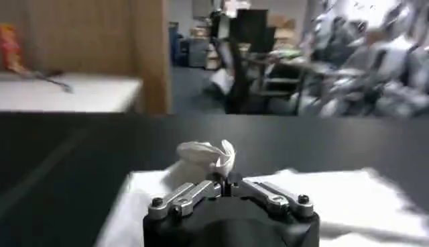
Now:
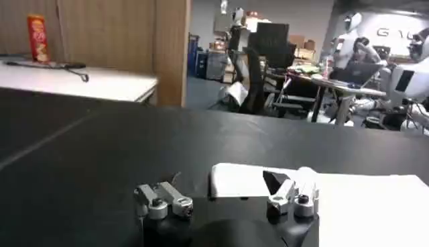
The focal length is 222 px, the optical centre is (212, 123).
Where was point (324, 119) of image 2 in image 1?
[309, 100]
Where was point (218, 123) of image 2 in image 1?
[205, 128]
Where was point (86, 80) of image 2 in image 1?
[67, 90]
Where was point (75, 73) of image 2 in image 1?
[54, 83]
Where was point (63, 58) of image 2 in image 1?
[38, 65]
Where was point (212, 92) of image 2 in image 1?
[197, 81]
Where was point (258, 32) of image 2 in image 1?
[238, 19]
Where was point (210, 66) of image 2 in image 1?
[193, 54]
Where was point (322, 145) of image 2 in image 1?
[304, 142]
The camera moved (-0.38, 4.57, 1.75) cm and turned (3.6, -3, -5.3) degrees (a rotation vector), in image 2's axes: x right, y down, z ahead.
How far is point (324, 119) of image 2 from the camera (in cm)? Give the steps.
Same point in image 1: (309, 100)
Lens distortion: small
Corrected for the turn = (309, 100) rotated by (-3.6, 3, 5.3) degrees = (324, 123)
Shift in y = 123 − 119 = 4 px, too small to triangulate
Depth by eye ≈ 275.4 cm
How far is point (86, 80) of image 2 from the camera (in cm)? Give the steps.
Same point in image 1: (67, 90)
Lens distortion: small
Corrected for the turn = (67, 90) rotated by (-3.6, 3, 5.3) degrees = (87, 93)
Shift in y = 93 − 80 = 13 px
Pixels from centre = 93 − 123 = -30 px
Depth = (focal length × move down − pixels from centre × move ahead) / shift = (222 × 4.57 − (-30) × 1.75) / 13 = (1014.54 − (-52.5)) / 13 = 1067.04 / 13 = 82.1 cm
